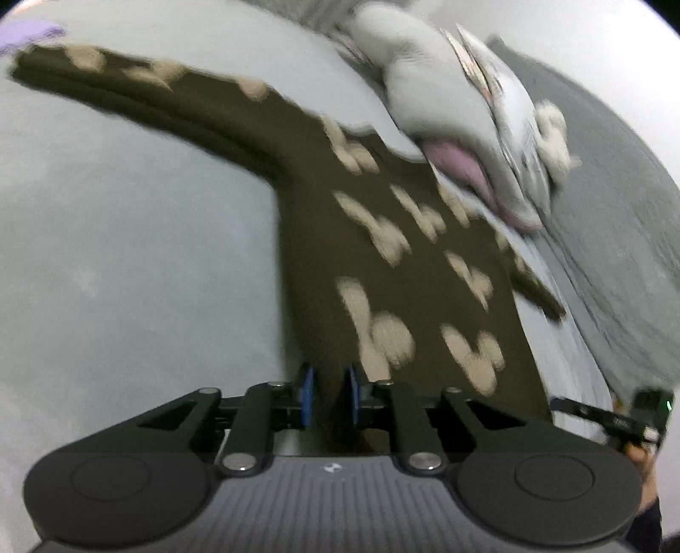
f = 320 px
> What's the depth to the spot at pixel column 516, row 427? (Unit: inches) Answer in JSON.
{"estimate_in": 2.6}
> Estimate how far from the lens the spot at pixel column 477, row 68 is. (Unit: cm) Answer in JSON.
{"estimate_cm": 69.7}
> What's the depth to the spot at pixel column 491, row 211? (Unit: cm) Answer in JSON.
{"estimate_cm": 80.8}
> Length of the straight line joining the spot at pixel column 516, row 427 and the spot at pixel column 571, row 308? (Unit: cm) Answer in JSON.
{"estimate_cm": 100.6}
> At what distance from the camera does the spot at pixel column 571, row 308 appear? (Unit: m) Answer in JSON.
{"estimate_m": 0.791}
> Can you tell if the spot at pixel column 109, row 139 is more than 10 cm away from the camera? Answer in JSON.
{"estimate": true}
